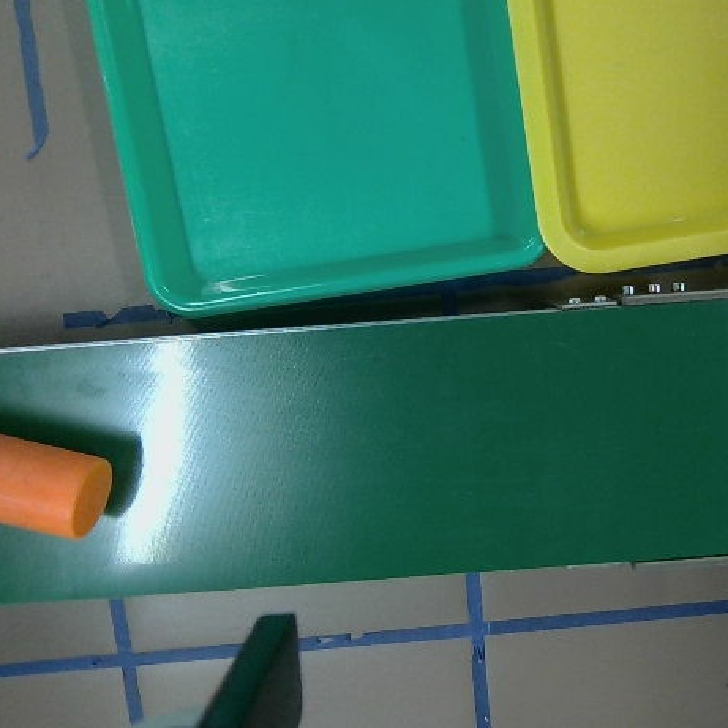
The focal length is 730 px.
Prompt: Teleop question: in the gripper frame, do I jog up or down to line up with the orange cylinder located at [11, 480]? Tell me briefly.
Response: Move the gripper down.

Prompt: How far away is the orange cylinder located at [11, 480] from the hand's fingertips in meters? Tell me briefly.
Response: 0.349 meters in a straight line.

